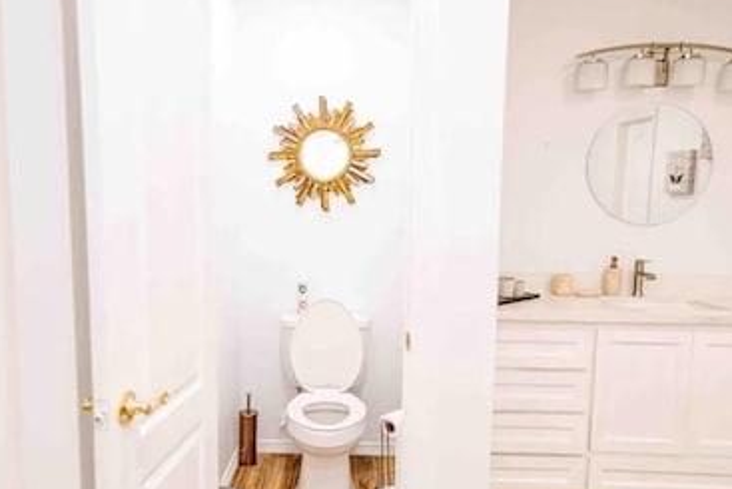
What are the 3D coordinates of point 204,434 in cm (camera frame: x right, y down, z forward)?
(-47, 55, 151)

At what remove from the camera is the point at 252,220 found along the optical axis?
2993 mm

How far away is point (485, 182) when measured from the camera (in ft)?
5.35

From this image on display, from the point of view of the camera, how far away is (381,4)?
9.69 feet

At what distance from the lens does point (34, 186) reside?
1.10 metres

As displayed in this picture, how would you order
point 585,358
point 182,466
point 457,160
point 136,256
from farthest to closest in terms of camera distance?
point 585,358 > point 457,160 > point 182,466 > point 136,256

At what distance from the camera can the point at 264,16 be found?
2938 mm

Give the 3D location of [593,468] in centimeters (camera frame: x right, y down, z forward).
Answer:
(101, 101, 249)

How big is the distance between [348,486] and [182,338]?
1.42 metres

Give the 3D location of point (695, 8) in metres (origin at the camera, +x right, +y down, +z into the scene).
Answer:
(1.63, -1.17, 2.90)

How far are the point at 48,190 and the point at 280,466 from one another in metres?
2.17

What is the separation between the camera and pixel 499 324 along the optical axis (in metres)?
2.42

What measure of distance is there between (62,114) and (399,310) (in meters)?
2.20

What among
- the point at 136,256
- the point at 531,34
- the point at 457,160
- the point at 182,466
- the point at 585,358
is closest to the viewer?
the point at 136,256

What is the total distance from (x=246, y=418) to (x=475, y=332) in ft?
5.49

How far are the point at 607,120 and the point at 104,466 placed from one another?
9.21 feet

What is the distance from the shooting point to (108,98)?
1016 millimetres

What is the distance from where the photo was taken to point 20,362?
111 centimetres

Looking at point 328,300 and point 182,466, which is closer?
point 182,466

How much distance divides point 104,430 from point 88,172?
1.65 ft

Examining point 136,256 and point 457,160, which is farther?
point 457,160

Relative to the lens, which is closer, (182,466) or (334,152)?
(182,466)

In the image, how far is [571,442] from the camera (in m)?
2.48
